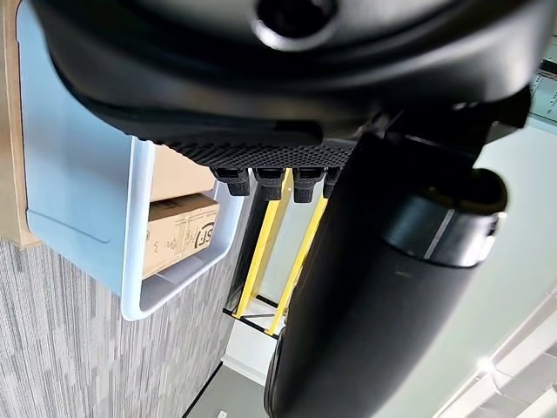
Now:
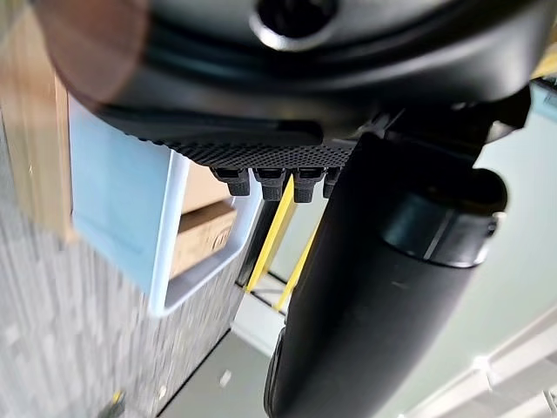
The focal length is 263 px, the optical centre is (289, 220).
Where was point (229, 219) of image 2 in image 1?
[212, 212]
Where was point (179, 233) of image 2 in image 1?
[153, 221]
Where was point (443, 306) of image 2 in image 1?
on the gripper
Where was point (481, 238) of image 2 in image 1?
on the gripper
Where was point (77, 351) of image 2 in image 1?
[45, 393]
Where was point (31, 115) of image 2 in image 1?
out of view
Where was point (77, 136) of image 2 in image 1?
[31, 115]
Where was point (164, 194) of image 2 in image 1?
[131, 160]
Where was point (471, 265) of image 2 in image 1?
on the gripper
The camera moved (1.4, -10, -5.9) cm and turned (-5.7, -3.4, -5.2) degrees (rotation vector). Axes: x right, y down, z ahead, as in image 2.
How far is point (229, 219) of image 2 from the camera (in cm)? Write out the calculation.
In image 1: (212, 212)
Lens distortion: small
Corrected for the turn = (212, 212) rotated by (5.7, 3.4, 5.2) degrees = (230, 180)
Parallax in y = 180 - 219 = -39 px
Pixels from centre = 180 - 220 = -40 px
Depth = (focal length * move down - pixels from centre * move ahead) / parallax = (263 * (-10) - (-40) * (-5.9)) / (-39) = (-2630 - 236) / (-39) = -2866 / (-39) = 73.5 cm
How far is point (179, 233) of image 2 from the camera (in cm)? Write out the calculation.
In image 1: (153, 221)
Lens distortion: small
Corrected for the turn = (153, 221) rotated by (5.7, 3.4, 5.2) degrees = (173, 184)
Parallax in y = 184 - 233 = -49 px
Pixels from centre = 184 - 220 = -36 px
Depth = (focal length * move down - pixels from centre * move ahead) / parallax = (263 * (-10) - (-36) * (-5.9)) / (-49) = (-2630 - 212.4) / (-49) = -2842.4 / (-49) = 58.0 cm
